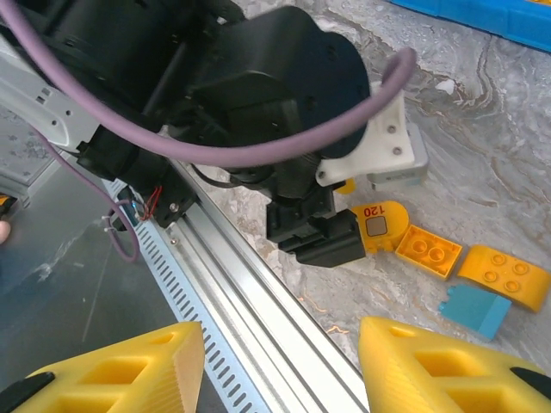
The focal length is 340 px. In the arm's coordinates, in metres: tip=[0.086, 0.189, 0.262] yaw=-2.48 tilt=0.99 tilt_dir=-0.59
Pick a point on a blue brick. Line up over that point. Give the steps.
Blue brick: at (477, 309)
Spot straight below the gripper: (401, 363)
Gap right in the picture ≈ 0.067 m
Gap up in the picture ≈ 0.034 m
Picture right, in the arm's axes = (cos(yaw), sin(yaw)) = (cos(-2.48), sin(-2.48)) = (-0.789, -0.614)
Picture up, in the arm's axes = (-sin(yaw), cos(yaw)) = (0.614, -0.789)
Move = gap right * picture right + gap up * picture up = 0.067 * (-0.789, -0.614) + 0.034 * (0.614, -0.789) = (-0.032, -0.068) m
Target = tip + move = (0.086, 0.189) + (-0.032, -0.068) = (0.054, 0.121) m
Distance to move = sqrt((-0.032)^2 + (-0.068)^2) = 0.075 m
Lined up already (within 0.02 m)? 0.075 >= 0.02, so no
